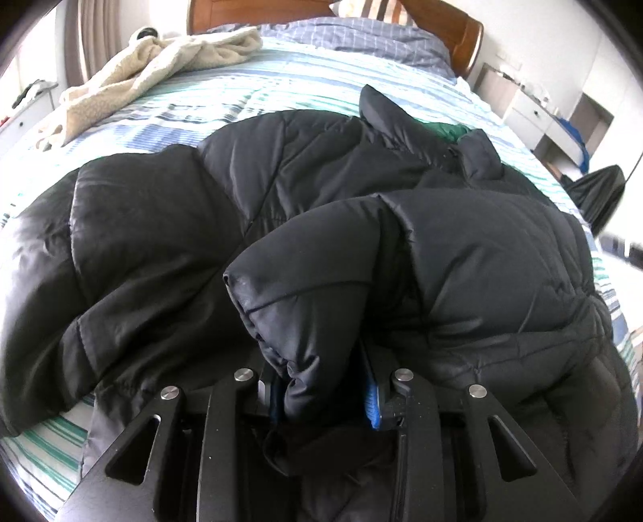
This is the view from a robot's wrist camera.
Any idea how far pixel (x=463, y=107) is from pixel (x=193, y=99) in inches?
31.2 inches

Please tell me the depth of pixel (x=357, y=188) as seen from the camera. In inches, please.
6.3 inches

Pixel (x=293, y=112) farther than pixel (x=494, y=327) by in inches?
4.0 inches

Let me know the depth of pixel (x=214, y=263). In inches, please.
4.9 inches

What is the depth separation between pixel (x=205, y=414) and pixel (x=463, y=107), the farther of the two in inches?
20.7 inches

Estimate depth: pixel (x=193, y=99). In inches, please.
10.5 inches

